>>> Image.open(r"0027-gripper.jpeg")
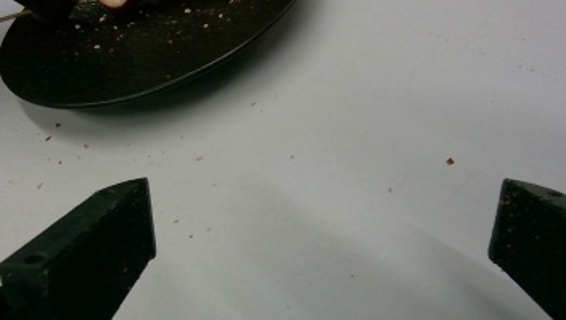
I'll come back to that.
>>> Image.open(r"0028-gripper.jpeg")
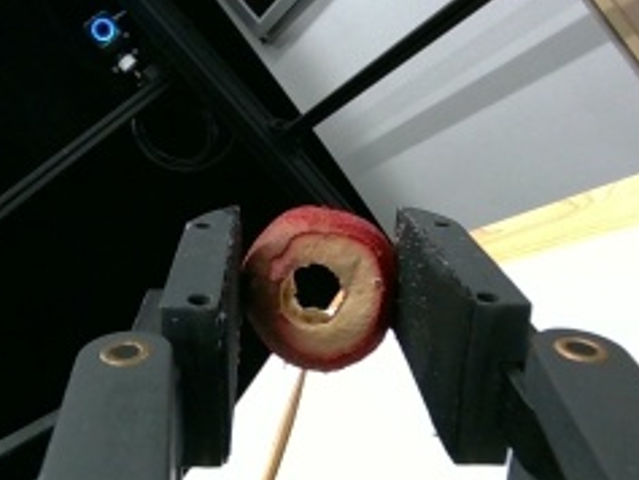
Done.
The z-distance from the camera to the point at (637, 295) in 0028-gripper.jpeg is 31.7 cm.
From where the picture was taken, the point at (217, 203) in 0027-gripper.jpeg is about 14.8 cm away.
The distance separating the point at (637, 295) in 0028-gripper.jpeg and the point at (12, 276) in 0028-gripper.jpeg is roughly 115.8 cm.
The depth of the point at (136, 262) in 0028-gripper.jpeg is 135.6 cm.
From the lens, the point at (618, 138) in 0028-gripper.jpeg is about 147.9 cm away.
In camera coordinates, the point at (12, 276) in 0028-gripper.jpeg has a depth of 115.5 cm.
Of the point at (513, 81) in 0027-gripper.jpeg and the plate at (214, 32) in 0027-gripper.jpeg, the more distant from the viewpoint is the plate at (214, 32) in 0027-gripper.jpeg.
